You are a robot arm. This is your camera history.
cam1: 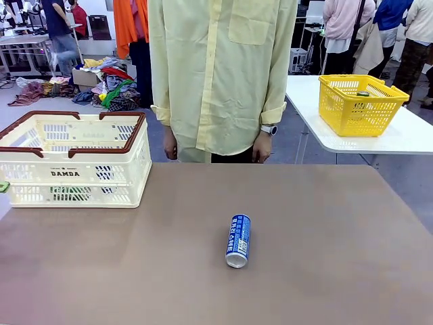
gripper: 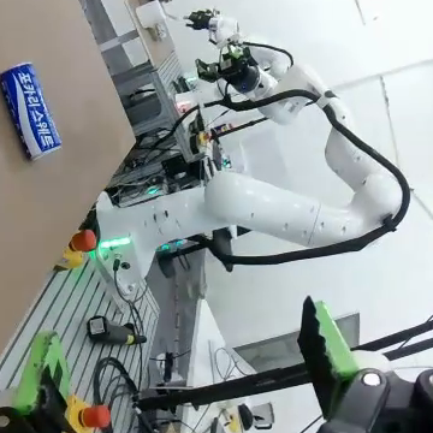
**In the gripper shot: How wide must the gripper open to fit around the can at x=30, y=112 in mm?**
53

